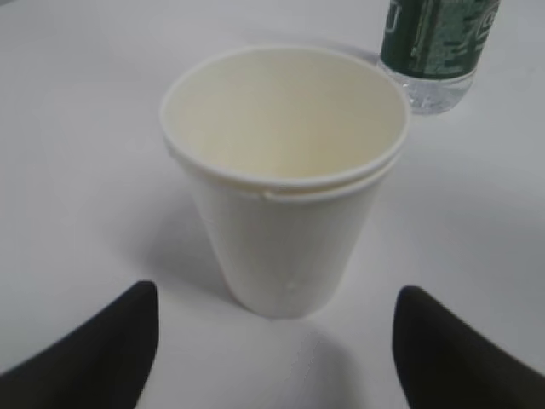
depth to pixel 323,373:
153 mm
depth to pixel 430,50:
229 mm
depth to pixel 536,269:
180 mm
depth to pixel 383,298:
172 mm
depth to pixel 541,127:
250 mm
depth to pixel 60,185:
221 mm
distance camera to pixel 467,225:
197 mm
